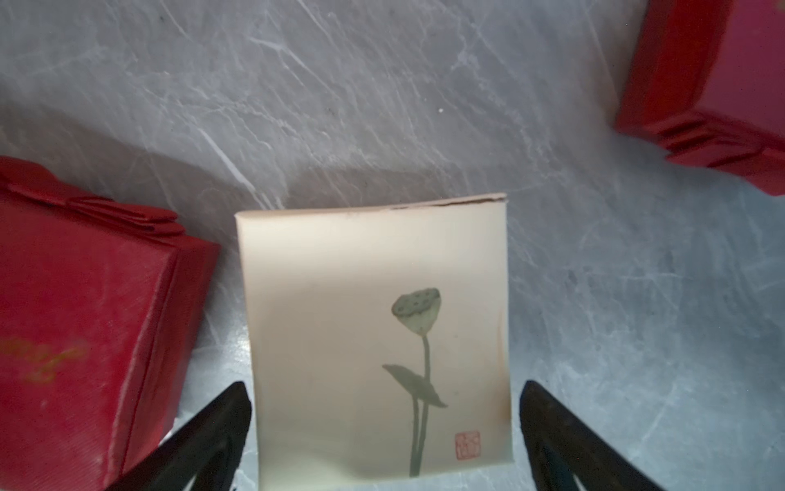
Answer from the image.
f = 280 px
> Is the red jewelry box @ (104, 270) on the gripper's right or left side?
Left, judging by the image.
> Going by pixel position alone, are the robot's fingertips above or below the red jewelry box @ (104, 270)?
The robot's fingertips appear below the red jewelry box @ (104, 270) in the image.
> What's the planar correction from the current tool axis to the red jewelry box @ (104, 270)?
Move 8.6 centimetres to the left and 4.3 centimetres up.
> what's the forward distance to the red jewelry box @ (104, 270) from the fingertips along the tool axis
0.8 centimetres ahead.
